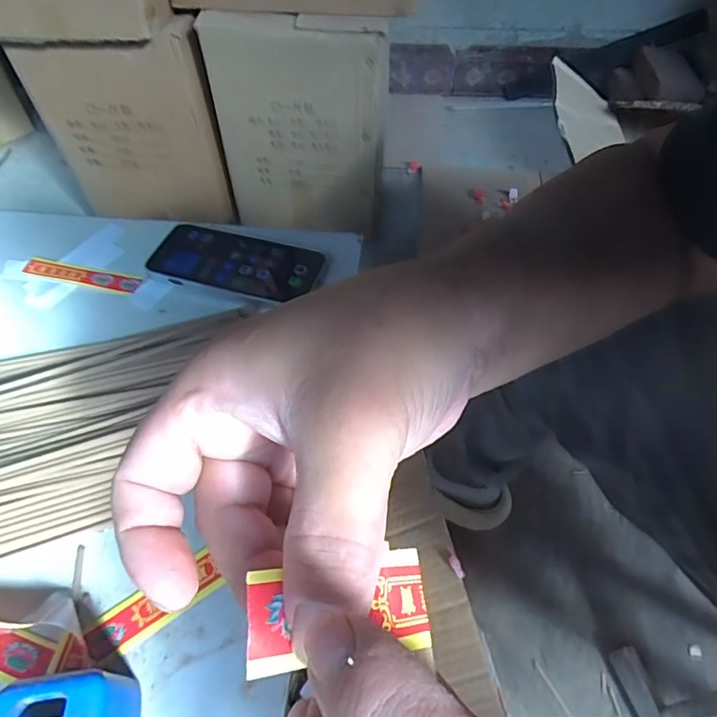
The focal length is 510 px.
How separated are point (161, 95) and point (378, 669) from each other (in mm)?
1056

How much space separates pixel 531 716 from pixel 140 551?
2.149ft

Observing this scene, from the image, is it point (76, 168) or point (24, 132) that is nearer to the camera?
point (76, 168)

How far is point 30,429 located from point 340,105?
788 millimetres

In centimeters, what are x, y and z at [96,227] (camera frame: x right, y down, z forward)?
(-26.5, -13.3, 51.5)

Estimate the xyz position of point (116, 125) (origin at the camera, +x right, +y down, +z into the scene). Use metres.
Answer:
(-0.469, -0.451, 0.984)

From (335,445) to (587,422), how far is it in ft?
1.044

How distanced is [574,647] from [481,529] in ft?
0.596

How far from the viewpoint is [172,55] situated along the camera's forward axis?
2.867 ft

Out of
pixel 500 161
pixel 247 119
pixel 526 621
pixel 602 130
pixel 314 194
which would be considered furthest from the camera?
pixel 500 161

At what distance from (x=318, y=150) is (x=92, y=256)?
2.034 ft

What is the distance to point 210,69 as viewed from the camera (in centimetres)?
90.0

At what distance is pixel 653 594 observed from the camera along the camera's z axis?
2.344ft

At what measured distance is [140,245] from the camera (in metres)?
0.505

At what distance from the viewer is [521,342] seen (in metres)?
0.210

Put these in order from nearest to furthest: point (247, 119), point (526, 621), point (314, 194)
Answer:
point (526, 621), point (247, 119), point (314, 194)

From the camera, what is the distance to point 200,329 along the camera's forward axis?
1.378 feet

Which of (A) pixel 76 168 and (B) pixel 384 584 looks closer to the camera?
(B) pixel 384 584

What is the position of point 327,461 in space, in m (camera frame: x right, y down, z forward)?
(-0.008, 0.027, 0.133)

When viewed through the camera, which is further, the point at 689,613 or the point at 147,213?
the point at 147,213

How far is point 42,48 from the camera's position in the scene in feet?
2.828

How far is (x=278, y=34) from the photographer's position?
845 millimetres

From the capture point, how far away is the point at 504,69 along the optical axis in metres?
1.441
